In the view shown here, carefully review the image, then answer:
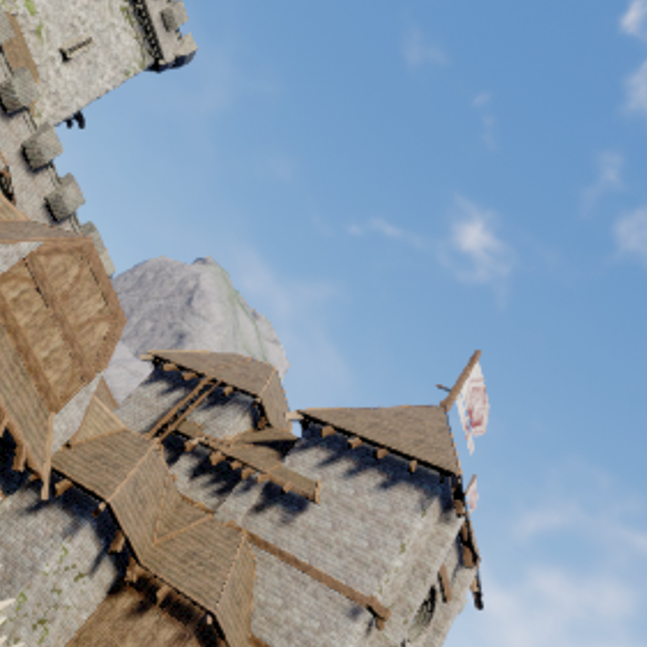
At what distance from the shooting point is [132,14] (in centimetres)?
4206

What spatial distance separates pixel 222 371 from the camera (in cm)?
3486

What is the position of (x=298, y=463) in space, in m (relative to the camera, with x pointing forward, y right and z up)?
(30.22, -1.10, -5.15)

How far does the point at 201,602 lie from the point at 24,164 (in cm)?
2114

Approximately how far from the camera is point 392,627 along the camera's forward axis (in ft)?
86.0

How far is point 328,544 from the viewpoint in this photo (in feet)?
90.1

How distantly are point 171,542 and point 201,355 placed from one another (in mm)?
12678

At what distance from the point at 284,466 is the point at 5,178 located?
1679 centimetres

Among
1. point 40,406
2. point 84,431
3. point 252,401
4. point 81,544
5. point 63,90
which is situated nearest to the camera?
point 40,406

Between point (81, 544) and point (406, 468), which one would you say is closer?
point (81, 544)

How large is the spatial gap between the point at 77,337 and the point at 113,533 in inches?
263

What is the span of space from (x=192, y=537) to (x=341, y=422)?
25.9 feet

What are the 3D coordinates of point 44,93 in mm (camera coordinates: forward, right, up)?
(38609, -15698, 12934)

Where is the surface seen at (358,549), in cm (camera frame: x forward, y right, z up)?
(2716, 102, -728)

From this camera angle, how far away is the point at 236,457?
30262 mm

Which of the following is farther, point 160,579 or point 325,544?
point 325,544

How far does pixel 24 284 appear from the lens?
59.8ft

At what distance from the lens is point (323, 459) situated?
99.0 ft

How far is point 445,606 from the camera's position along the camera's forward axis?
30.1m

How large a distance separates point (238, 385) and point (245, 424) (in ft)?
5.59

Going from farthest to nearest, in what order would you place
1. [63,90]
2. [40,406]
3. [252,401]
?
[63,90] → [252,401] → [40,406]

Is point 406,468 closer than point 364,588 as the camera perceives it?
No

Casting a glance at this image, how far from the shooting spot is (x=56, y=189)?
34.7m
